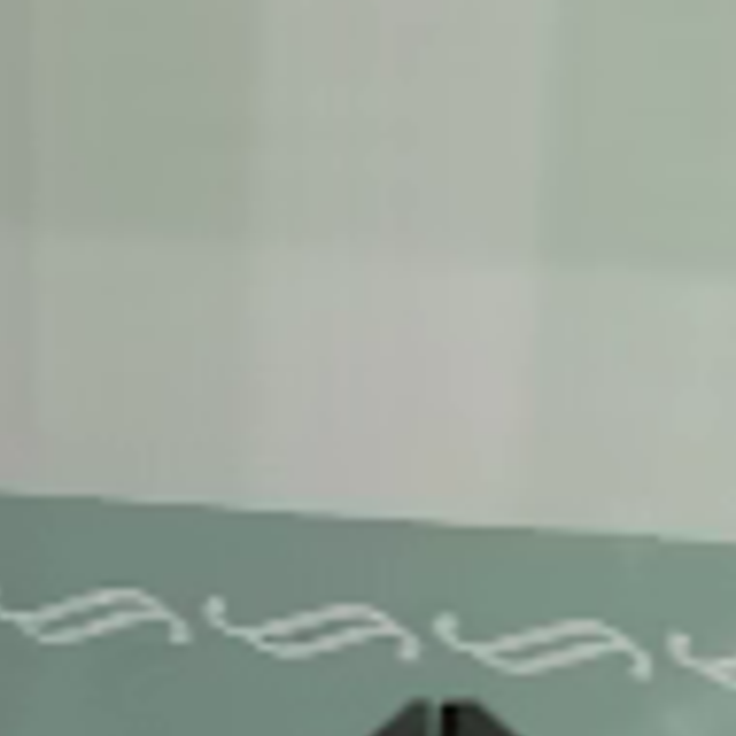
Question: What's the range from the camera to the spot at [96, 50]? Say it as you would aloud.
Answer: Twenty-six centimetres.

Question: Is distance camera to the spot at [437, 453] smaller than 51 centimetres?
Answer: Yes.

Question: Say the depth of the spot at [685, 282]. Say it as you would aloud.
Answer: Twenty-seven centimetres.

